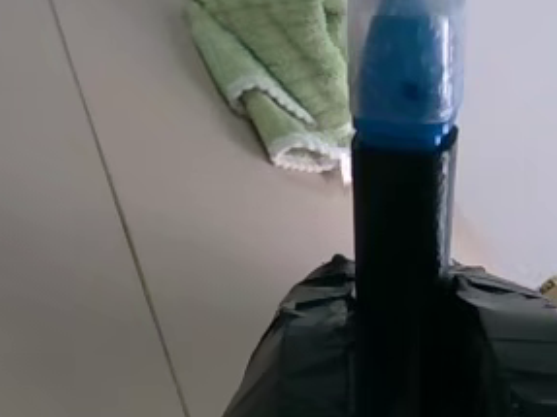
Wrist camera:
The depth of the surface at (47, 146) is 12.5 inches.
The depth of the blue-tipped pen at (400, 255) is 3.1 inches.
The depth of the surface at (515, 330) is 2.9 inches.
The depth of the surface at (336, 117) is 18.5 inches.
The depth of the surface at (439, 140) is 3.0 inches.
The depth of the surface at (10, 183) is 11.3 inches.
